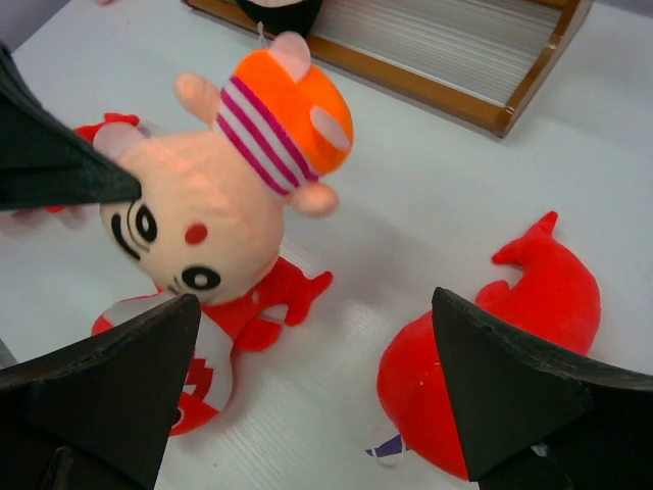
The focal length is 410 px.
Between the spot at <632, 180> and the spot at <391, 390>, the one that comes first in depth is the spot at <391, 390>.
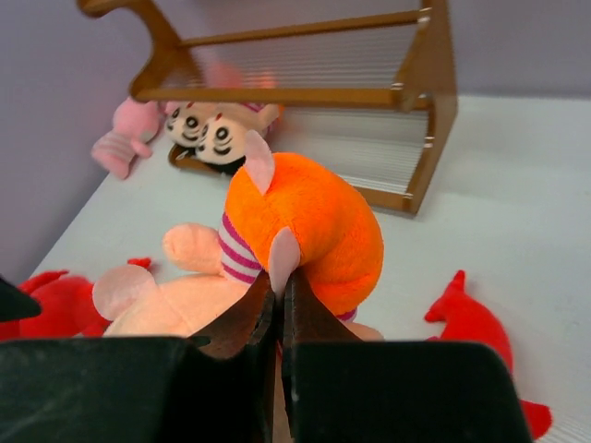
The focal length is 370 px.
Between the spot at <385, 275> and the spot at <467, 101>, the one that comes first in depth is the spot at <385, 275>.
